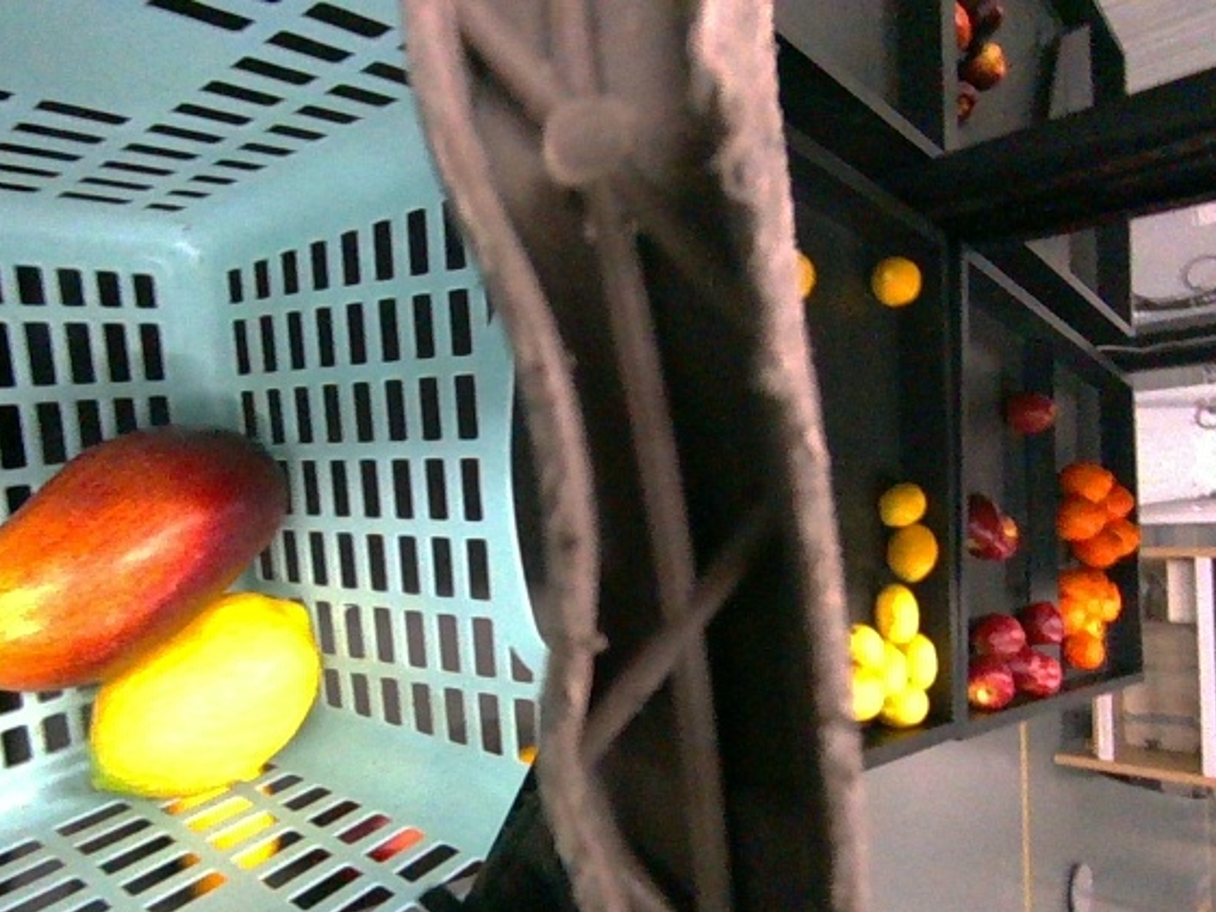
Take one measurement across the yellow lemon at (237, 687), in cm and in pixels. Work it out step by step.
Physical size: about 8.9 cm
Endpoints: (103, 787), (312, 632)
Size in the image = sqrt((312 - 103)^2 + (787 - 632)^2) = 260 px
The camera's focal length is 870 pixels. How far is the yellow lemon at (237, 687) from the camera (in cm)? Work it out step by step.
Depth = focal length * physical size / size in the image = 870 * 8.9 / 260 = 29.8 cm
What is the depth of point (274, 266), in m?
0.309
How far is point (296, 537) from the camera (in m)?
0.328
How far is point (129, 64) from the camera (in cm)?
20.2
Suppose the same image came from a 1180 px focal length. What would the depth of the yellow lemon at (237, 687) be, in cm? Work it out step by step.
Depth = focal length * physical size / size in the image = 1180 * 8.9 / 260 = 40.4 cm
